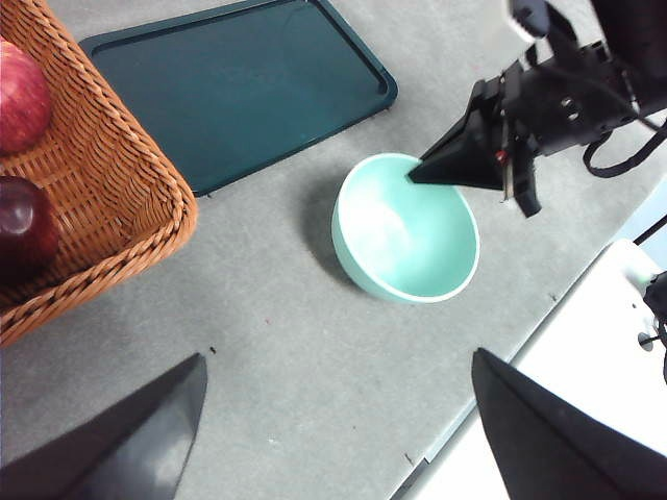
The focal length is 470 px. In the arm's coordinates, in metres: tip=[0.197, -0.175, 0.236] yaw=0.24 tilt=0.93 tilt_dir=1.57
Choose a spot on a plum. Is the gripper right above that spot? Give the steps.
Plum: pixel (21, 224)
Where the gripper would land: (240, 465)
Error right in the picture ~ -0.139 m
Error up in the picture ~ 0.107 m
Picture right, in the arm's axes = (cos(yaw), sin(yaw)) = (cos(0.24), sin(0.24)) = (0.971, 0.238)
Picture up, in the arm's axes = (-sin(yaw), cos(yaw)) = (-0.238, 0.971)
Move = error right * picture right + error up * picture up = -0.139 * (0.971, 0.238) + 0.107 * (-0.238, 0.971) = (-0.160, 0.071) m
Goal = tip + move = (0.197, -0.175) + (-0.160, 0.071) = (0.037, -0.104) m
Length of the move = sqrt((-0.160)**2 + 0.071**2) = 0.175 m
Lined up (within 0.02 m)? 0.175 >= 0.02, so no
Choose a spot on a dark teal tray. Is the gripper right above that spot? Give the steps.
Dark teal tray: pixel (240, 83)
Where the gripper would land: (240, 465)
Error right in the picture ~ -0.037 m
Error up in the picture ~ 0.312 m
Picture right, in the arm's axes = (cos(yaw), sin(yaw)) = (cos(0.24), sin(0.24)) = (0.971, 0.238)
Picture up, in the arm's axes = (-sin(yaw), cos(yaw)) = (-0.238, 0.971)
Move = error right * picture right + error up * picture up = -0.037 * (0.971, 0.238) + 0.312 * (-0.238, 0.971) = (-0.110, 0.294) m
Goal = tip + move = (0.197, -0.175) + (-0.110, 0.294) = (0.087, 0.119) m
Length of the move = sqrt((-0.110)**2 + 0.294**2) = 0.314 m
Lined up (within 0.02 m)? 0.314 >= 0.02, so no
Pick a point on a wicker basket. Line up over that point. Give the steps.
Wicker basket: pixel (115, 177)
Where the gripper would land: (240, 465)
Error right in the picture ~ -0.108 m
Error up in the picture ~ 0.169 m
Picture right, in the arm's axes = (cos(yaw), sin(yaw)) = (cos(0.24), sin(0.24)) = (0.971, 0.238)
Picture up, in the arm's axes = (-sin(yaw), cos(yaw)) = (-0.238, 0.971)
Move = error right * picture right + error up * picture up = -0.108 * (0.971, 0.238) + 0.169 * (-0.238, 0.971) = (-0.145, 0.138) m
Goal = tip + move = (0.197, -0.175) + (-0.145, 0.138) = (0.052, -0.037) m
Length of the move = sqrt((-0.145)**2 + 0.138**2) = 0.200 m
Lined up to begin with (within 0.02 m)? 0.200 >= 0.02, so no
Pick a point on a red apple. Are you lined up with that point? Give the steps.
Red apple: pixel (16, 104)
Where the gripper would land: (240, 465)
Error right in the picture ~ -0.162 m
Error up in the picture ~ 0.181 m
Picture right, in the arm's axes = (cos(yaw), sin(yaw)) = (cos(0.24), sin(0.24)) = (0.971, 0.238)
Picture up, in the arm's axes = (-sin(yaw), cos(yaw)) = (-0.238, 0.971)
Move = error right * picture right + error up * picture up = -0.162 * (0.971, 0.238) + 0.181 * (-0.238, 0.971) = (-0.200, 0.137) m
Goal = tip + move = (0.197, -0.175) + (-0.200, 0.137) = (-0.003, -0.038) m
Length of the move = sqrt((-0.200)**2 + 0.137**2) = 0.242 m
Lined up (within 0.02 m)? 0.242 >= 0.02, so no
